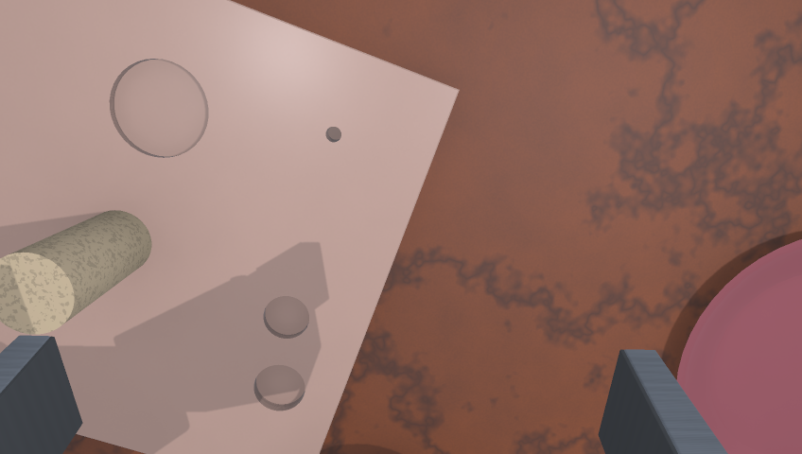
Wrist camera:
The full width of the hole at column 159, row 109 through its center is 0.036 meters.
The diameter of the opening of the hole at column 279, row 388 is 0.021 meters.
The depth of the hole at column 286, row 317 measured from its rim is 0.004 meters.
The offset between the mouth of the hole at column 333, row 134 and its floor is 0.012 meters.
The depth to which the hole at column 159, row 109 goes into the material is 0.004 meters.
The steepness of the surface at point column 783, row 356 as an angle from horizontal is 0 deg.
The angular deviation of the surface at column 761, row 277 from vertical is 67 deg.
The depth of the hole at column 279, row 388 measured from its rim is 0.005 meters.
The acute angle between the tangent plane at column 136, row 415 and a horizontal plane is 0 deg.
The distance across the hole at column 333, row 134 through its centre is 0.006 meters.
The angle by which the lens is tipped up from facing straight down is 14 deg.
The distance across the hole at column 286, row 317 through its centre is 0.018 meters.
